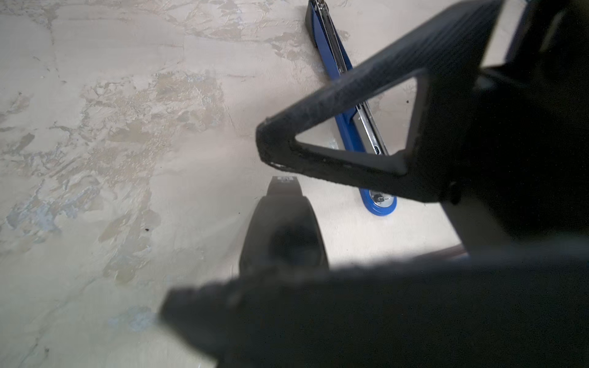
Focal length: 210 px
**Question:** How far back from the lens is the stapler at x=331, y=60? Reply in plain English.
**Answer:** The stapler at x=331, y=60 is at a depth of 25.9 centimetres.

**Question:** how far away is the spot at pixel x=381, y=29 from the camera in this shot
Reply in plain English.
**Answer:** The camera is separated from the spot at pixel x=381, y=29 by 33.5 centimetres.

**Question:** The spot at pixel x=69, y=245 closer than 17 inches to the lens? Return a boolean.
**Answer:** True

